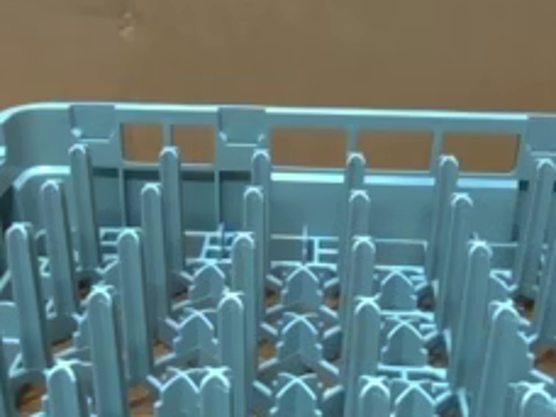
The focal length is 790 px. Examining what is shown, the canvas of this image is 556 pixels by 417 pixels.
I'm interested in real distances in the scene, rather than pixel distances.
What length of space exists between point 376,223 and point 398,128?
62 millimetres

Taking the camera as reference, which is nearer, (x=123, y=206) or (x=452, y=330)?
(x=452, y=330)

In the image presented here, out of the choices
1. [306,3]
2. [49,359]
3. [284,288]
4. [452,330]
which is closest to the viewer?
[49,359]

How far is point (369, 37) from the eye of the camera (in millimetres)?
569

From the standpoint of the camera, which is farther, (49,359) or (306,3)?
(306,3)

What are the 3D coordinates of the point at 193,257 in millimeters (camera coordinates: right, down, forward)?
(-56, 33, 520)

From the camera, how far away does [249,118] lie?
49.3cm

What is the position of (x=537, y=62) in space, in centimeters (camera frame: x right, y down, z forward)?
(18.1, -10.1, 56.9)

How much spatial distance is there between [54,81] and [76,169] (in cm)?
12.1

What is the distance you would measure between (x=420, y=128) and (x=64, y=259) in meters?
0.223

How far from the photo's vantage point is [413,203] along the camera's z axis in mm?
500

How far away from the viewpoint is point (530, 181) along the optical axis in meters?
0.491

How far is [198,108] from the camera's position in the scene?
492mm

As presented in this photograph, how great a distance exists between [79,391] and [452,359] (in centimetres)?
19.5

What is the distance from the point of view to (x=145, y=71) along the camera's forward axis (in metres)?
0.589

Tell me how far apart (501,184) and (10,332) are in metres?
0.300

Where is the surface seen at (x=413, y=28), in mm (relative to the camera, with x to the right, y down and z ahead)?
(94, -124, 565)

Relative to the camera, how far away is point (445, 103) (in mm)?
584

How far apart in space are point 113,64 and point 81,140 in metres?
0.105

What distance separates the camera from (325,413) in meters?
0.365

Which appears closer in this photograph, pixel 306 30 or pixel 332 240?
pixel 332 240

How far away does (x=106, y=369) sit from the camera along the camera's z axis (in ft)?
1.052

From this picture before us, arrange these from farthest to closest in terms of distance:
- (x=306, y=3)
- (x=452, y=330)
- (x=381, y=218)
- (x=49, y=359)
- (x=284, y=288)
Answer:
(x=306, y=3) → (x=381, y=218) → (x=284, y=288) → (x=452, y=330) → (x=49, y=359)
